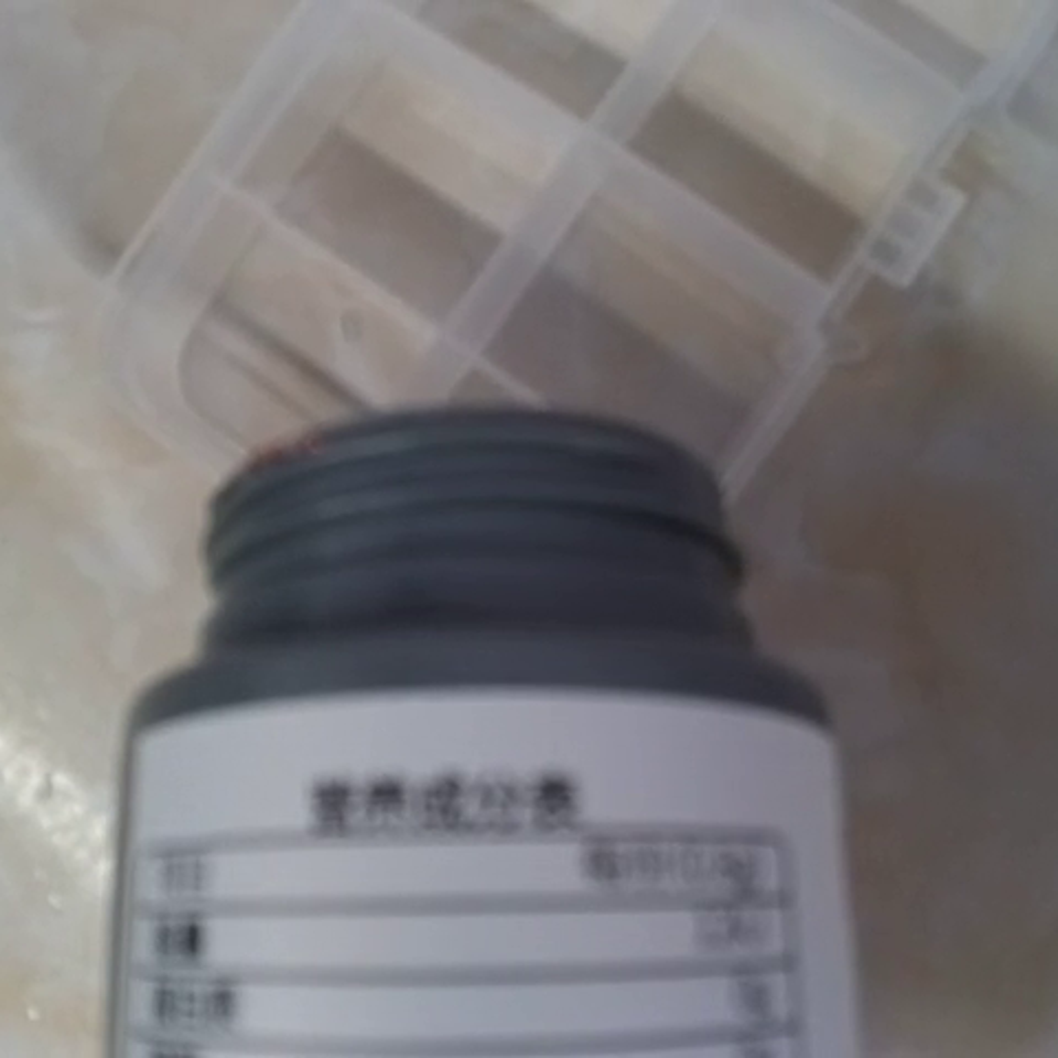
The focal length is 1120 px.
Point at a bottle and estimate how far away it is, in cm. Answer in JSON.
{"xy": [479, 787], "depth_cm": 6.7}
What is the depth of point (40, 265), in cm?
13.8
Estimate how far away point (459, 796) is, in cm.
6.7
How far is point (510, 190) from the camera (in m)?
0.128
